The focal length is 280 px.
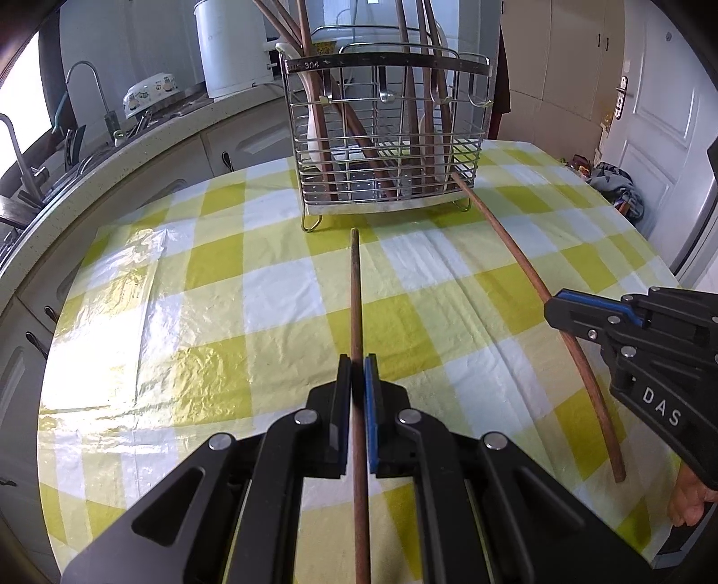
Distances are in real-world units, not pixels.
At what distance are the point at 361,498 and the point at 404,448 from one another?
0.150 feet

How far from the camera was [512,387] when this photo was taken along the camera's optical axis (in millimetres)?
143

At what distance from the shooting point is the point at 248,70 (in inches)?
15.18

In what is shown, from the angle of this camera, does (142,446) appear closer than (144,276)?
Yes

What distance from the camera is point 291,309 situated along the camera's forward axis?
18.5 cm

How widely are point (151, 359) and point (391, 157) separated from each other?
24.3 cm

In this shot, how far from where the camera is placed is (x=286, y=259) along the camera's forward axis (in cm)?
21.6

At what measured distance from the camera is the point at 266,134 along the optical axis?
1.717ft

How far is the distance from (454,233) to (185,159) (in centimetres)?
47.3

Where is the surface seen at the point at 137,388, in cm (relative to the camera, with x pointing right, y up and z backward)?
(-16.0, -6.8, -14.5)

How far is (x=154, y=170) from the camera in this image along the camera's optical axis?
34.4cm

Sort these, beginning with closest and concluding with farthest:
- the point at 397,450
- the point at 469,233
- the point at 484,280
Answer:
the point at 397,450, the point at 484,280, the point at 469,233

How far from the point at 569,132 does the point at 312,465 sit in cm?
255.4

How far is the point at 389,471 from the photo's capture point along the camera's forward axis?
0.062 m

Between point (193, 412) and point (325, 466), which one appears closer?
point (325, 466)

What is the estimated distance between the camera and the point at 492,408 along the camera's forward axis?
0.136 metres

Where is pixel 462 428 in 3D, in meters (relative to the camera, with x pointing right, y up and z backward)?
(0.058, -0.072, -0.131)

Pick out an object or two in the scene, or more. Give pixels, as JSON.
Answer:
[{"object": "wire utensil rack", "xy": [386, 63]}]
